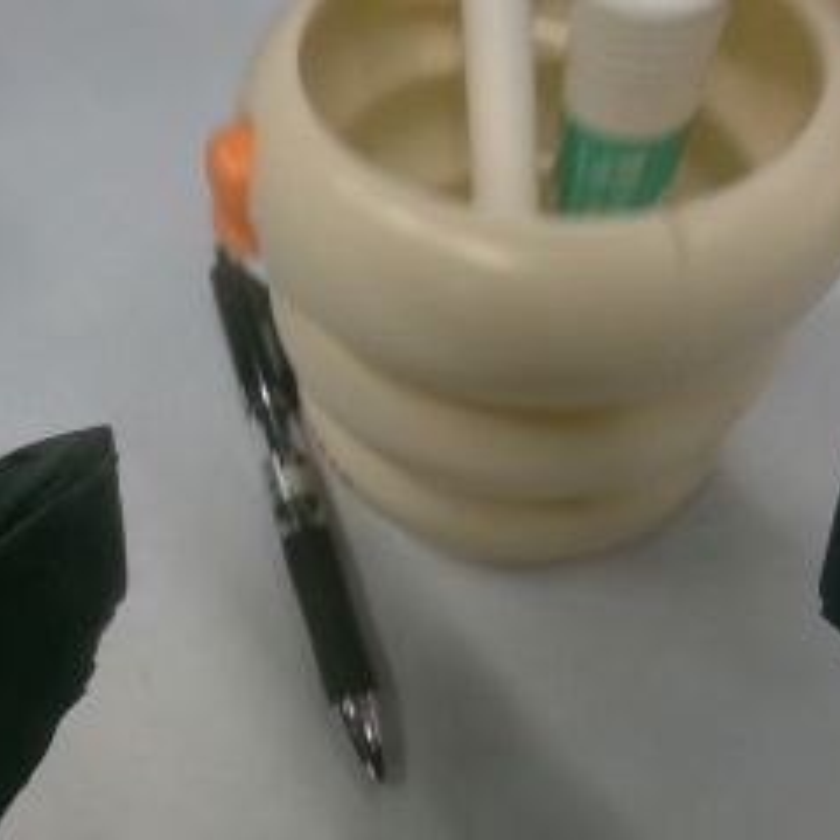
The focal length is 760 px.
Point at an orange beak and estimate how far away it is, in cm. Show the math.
Position in the image: (232, 173)
Edges: (231, 124), (231, 246)
Size in the image = 246 - 124 = 122 px
Real size ≈ 1.9 cm
Depth = focal length · real size / size in the image = 760 · 1.9 / 122 = 11.8 cm
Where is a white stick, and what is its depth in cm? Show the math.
Position in the image: (498, 106)
Edges: (470, 108), (533, 108)
Size in the image = 533 - 470 = 63 px
Real size ≈ 1.1 cm
Depth = focal length · real size / size in the image = 760 · 1.1 / 63 = 13.3 cm
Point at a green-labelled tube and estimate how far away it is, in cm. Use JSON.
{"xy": [635, 124], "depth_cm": 13.3}
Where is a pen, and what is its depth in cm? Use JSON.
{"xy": [302, 544], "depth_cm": 17.0}
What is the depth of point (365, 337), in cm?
10.9
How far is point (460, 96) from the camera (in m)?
0.17
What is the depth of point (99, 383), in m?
0.21
